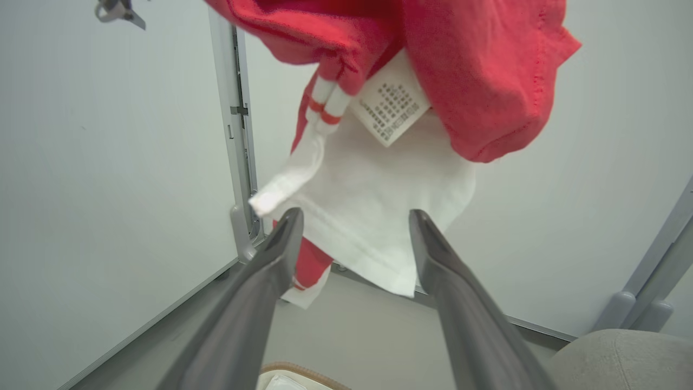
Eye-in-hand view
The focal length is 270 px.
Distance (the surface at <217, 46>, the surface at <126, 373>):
29.4 inches
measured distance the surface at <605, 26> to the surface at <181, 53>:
29.6 inches
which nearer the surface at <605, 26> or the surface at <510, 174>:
the surface at <605, 26>
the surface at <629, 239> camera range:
19.6 inches
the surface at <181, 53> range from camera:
20.1 inches
